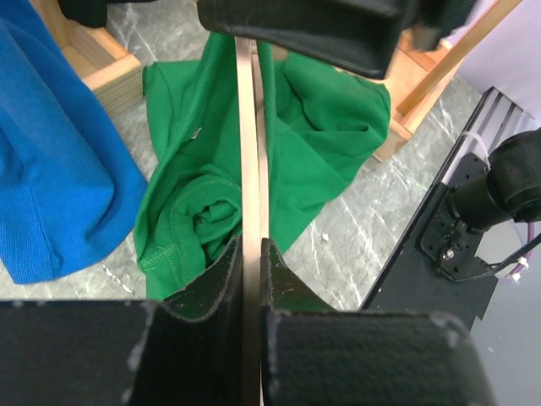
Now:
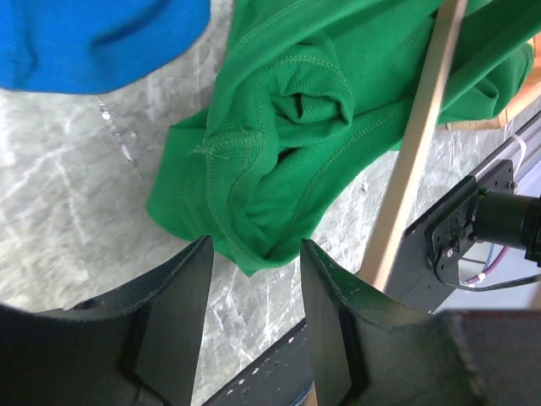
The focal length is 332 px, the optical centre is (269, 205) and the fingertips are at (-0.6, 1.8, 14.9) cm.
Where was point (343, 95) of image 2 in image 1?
[226, 194]
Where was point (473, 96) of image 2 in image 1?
[355, 136]
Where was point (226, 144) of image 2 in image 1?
[151, 260]
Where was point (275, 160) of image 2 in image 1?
[201, 253]
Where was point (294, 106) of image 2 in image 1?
[208, 214]
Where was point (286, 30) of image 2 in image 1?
[161, 182]
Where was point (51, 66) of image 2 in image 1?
[70, 258]
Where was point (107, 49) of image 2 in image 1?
[97, 235]
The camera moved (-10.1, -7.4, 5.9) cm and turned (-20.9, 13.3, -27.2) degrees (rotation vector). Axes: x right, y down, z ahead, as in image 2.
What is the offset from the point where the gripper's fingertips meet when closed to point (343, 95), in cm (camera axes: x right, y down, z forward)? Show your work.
Same point in image 1: (226, 194)
Lens distortion: small
With the camera's turn undone = (226, 194) rotated by (20.9, -13.3, 27.2) degrees = (181, 23)
Disparity in x = 181 - 343 = -162 px
Pixels from centre = 181 - 269 = -88 px
Depth = (focal length · move right - pixels from centre · move ahead) / disparity = (332 · (-10.1) - (-88) · 5.9) / (-162) = (-3353.2 - (-519.2)) / (-162) = -2834 / (-162) = 17.5 cm
Right of the camera = (x - centre x) · depth / focal length = (343 - 269) · 17.5 / 332 = 3.9 cm
Down from the camera = (y - centre y) · depth / focal length = (95 - 205) · 17.5 / 332 = -5.8 cm
From the fingertips = (right, down, depth) - fingertips = (3.9, -5.8, 17.5) - (-0.6, 1.8, 14.9) = (4.5, -7.6, 2.6) cm
Between the fingers? no
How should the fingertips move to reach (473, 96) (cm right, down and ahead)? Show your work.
Same point in image 1: (355, 136)
Lens distortion: small
With the camera's turn undone = (355, 136) rotated by (20.9, -13.3, 27.2) degrees = (338, 40)
Disparity in x = 338 - 473 = -135 px
Pixels from centre = 338 - 269 = 69 px
Depth = (focal length · move right - pixels from centre · move ahead) / disparity = (332 · (-10.1) - 69 · 5.9) / (-135) = (-3353.2 - 407.1) / (-135) = -3760.3 / (-135) = 27.9 cm
Right of the camera ≈ 17.4 cm
Down from the camera ≈ -9.2 cm
From the fingertips = (right, down, depth) - fingertips = (17.4, -9.2, 27.9) - (-0.6, 1.8, 14.9) = (18.0, -11.0, 13.0) cm
Between the fingers? no
